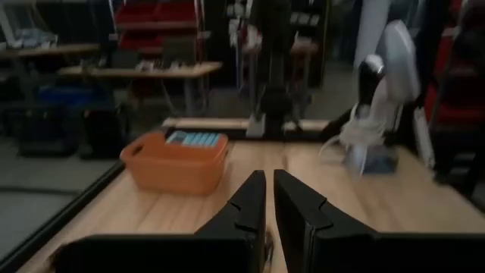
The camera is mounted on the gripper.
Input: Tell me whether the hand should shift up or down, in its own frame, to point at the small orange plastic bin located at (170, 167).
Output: down
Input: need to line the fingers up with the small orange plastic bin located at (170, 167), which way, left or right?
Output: left
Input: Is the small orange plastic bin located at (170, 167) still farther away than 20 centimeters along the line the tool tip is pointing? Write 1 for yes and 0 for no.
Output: 1
